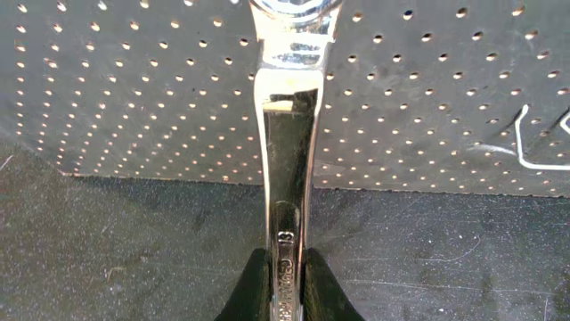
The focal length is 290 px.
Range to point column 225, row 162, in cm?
~28.7cm
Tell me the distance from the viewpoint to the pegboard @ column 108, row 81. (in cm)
~21.5cm
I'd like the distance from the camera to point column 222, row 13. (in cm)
~16.2cm
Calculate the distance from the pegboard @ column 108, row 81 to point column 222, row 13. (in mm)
~112mm
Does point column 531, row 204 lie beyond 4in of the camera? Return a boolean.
True
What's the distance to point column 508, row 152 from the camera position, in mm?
~228mm
